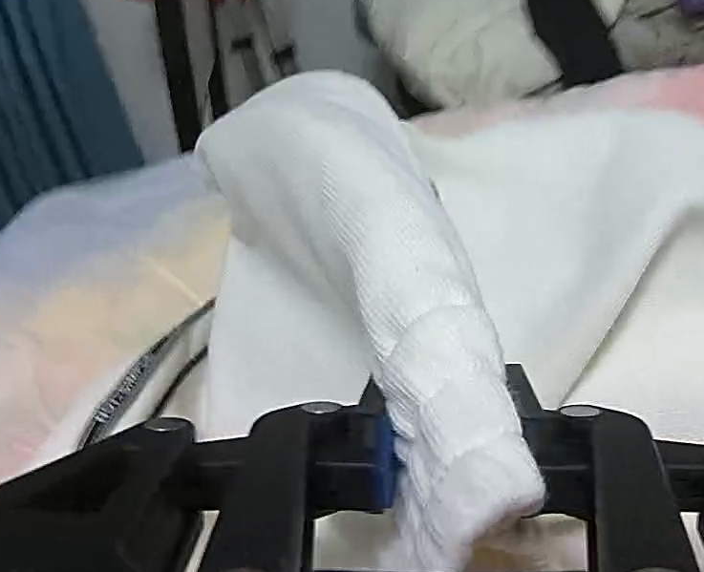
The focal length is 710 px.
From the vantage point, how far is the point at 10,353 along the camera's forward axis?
0.492 meters

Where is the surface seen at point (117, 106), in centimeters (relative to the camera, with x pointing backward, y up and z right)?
(-168.9, 43.2, -60.1)

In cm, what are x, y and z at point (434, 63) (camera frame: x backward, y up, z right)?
(-107.6, 34.9, 12.5)

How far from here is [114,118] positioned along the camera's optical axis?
1703 mm

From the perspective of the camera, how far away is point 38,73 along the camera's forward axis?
158.6 cm

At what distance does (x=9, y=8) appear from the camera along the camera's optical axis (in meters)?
1.485

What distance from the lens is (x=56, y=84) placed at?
1.614m

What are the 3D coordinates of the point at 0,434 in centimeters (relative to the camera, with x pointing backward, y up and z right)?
(-43.6, -10.5, -24.2)

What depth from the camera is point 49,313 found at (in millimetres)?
513

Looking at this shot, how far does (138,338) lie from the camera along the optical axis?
474 millimetres

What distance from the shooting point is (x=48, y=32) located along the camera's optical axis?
1531 mm

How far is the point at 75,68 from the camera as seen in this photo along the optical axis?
1.607 m
